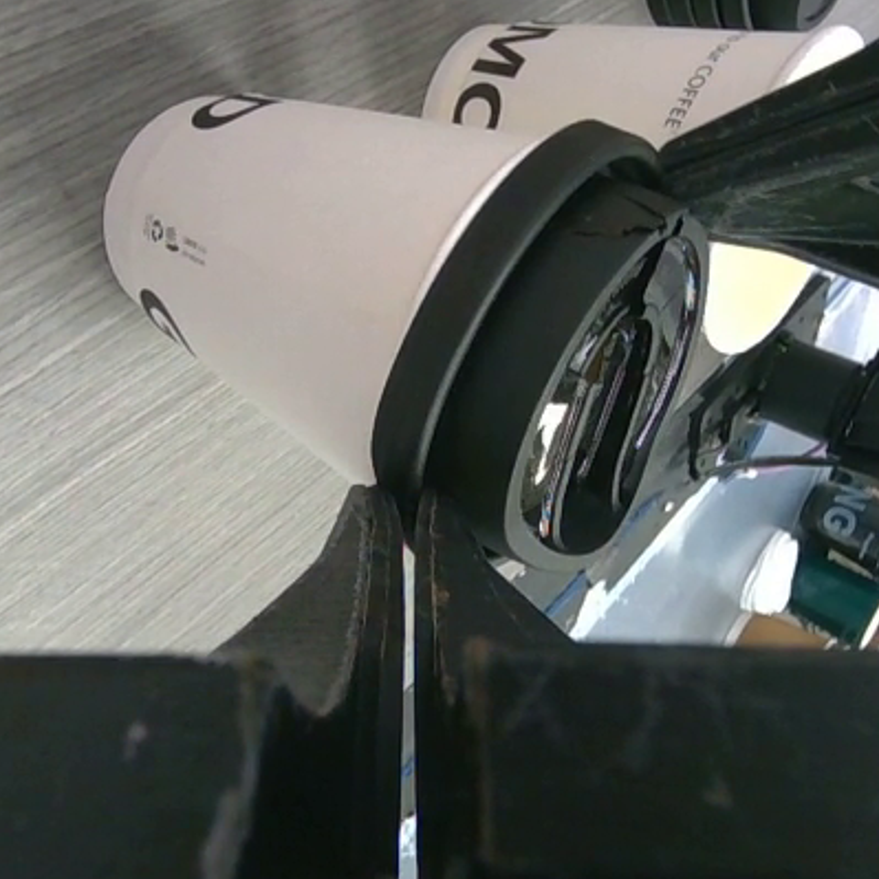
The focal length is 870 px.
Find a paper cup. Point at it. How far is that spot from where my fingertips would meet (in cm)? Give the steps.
Where the fingertips would meet: pixel (401, 498), depth ≈ 14.9 cm
Paper cup: pixel (342, 256), depth ≈ 14.5 cm
Forward = object depth − fingertip depth = 14.5 − 14.9 = -0.4 cm
Right of the fingertips ≈ -1.0 cm
Down from the fingertips ≈ -4.1 cm
Distance = √(forward² + right² + down²) = √((-0.4)² + (-1.0)² + (-4.1)²) = 4.2 cm
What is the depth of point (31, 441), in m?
0.21
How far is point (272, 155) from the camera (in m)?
0.17
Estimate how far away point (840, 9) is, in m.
0.50
